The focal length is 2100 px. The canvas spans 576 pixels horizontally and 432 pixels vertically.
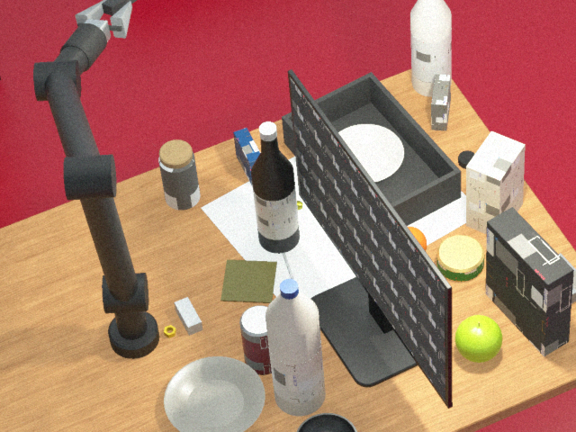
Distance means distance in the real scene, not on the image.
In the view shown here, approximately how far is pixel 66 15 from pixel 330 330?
1802 millimetres

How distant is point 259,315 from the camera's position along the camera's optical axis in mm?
3578

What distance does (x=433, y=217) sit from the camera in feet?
12.611

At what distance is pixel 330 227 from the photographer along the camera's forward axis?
3.670 m

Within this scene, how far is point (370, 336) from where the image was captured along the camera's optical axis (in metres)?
3.672

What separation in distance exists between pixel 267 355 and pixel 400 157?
0.526 meters

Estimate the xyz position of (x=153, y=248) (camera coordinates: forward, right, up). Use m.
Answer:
(3.840, -0.246, -0.060)

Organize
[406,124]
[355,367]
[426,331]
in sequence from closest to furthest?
[426,331], [355,367], [406,124]

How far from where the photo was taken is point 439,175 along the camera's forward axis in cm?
388.8

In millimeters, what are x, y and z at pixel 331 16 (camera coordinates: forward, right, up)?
(5163, 107, 491)

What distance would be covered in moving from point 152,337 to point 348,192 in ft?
1.515

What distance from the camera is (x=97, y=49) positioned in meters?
3.668

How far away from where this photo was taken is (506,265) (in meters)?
3.587

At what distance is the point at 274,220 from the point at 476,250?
36.6cm

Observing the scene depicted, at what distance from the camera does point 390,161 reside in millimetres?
3921

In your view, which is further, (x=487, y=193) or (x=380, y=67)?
(x=380, y=67)

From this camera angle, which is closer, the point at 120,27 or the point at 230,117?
the point at 120,27
